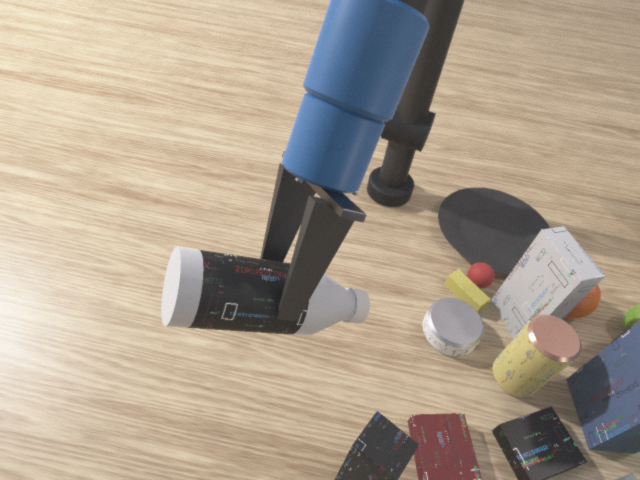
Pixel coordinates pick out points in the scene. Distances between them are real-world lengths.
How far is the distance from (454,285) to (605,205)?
0.444 metres

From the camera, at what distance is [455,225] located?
81.9cm

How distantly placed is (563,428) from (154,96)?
0.999m

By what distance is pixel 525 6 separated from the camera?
1.593 metres

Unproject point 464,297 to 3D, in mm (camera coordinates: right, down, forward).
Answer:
(232, 92, 708)

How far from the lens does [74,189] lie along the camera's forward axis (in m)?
0.796

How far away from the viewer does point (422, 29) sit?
0.860 feet

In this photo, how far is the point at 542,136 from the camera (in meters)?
1.055

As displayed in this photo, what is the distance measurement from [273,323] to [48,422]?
40.3 centimetres

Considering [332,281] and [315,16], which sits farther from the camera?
[315,16]

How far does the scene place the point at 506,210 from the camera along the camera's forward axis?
86.1 cm

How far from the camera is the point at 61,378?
576mm

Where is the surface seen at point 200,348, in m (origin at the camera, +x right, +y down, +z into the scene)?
(-0.169, 0.153, 0.622)

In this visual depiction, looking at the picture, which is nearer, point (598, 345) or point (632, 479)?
point (632, 479)

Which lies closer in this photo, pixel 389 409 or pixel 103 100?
pixel 389 409

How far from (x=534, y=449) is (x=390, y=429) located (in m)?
0.270

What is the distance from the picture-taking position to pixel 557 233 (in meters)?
0.590

